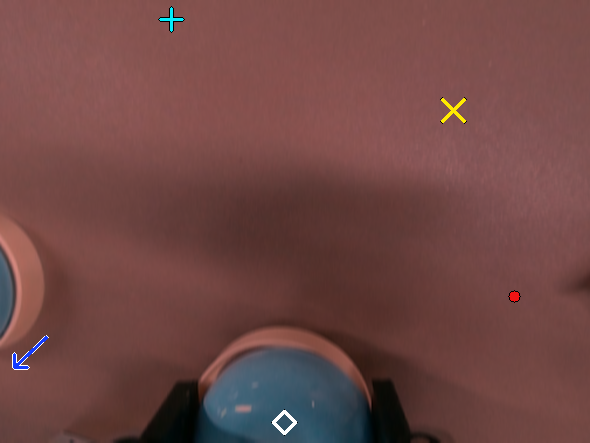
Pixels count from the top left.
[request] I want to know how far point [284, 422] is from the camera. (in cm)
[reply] 12.9
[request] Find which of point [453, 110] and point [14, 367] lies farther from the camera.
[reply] point [14, 367]
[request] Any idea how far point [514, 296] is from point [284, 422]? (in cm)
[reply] 9.1
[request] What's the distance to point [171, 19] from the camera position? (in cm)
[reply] 17.5
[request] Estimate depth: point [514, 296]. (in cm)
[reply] 15.6
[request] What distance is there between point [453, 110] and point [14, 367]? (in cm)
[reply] 21.2
